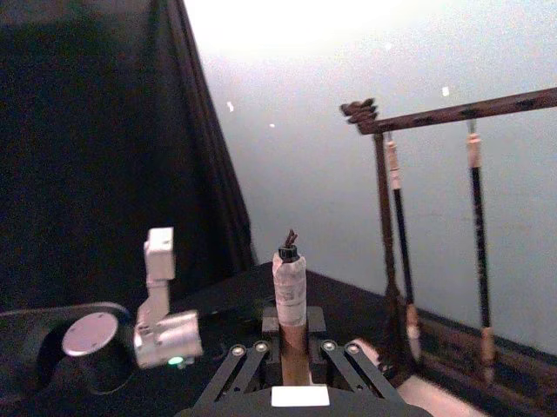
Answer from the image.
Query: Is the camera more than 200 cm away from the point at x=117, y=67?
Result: no
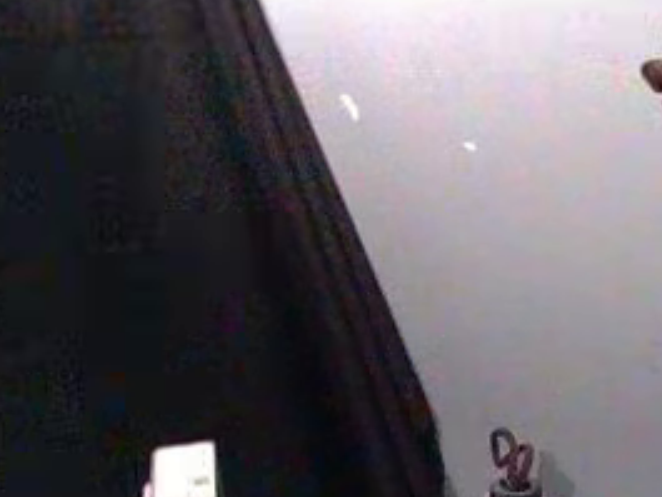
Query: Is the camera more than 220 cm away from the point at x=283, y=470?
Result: no
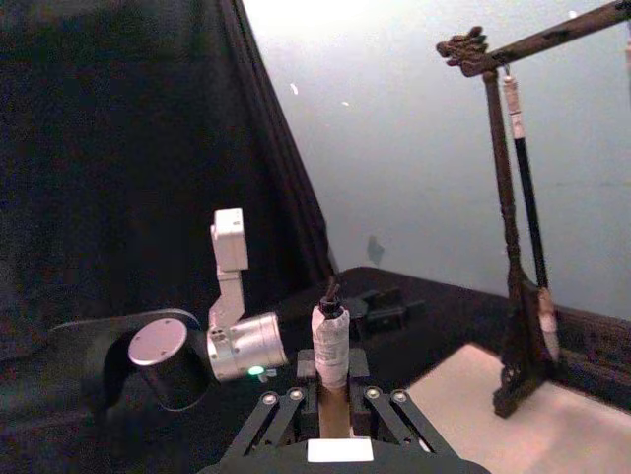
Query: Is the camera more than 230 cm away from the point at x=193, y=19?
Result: no
